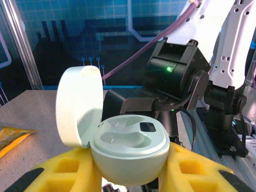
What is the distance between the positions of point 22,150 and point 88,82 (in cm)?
43.8

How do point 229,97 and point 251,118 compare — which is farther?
point 251,118

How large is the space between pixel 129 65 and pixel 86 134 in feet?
2.13

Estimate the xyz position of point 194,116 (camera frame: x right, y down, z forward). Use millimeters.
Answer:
(217, 67, 503)

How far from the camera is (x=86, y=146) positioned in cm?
7.7

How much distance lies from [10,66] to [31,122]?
0.32 m

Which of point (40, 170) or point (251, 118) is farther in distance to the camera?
point (251, 118)

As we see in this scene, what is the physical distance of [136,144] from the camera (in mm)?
77

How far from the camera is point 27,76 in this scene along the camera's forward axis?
0.76m

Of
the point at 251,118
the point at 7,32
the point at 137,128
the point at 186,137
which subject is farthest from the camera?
the point at 7,32

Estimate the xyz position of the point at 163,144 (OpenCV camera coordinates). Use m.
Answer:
(0.017, 0.023, 0.074)

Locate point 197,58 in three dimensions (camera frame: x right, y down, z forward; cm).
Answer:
(8.8, -4.7, 19.6)

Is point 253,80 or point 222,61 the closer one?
point 222,61

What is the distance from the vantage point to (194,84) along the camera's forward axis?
0.19m

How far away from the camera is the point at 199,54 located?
0.636ft

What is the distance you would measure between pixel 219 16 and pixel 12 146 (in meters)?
0.52

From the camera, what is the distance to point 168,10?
0.60 meters

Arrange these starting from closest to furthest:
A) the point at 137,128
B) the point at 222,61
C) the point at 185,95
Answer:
1. the point at 137,128
2. the point at 185,95
3. the point at 222,61

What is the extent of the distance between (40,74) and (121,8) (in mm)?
512

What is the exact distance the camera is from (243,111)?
516 mm

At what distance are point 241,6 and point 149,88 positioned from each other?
240 mm

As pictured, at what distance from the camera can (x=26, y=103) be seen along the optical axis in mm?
638

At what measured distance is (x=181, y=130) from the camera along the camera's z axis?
0.45 meters
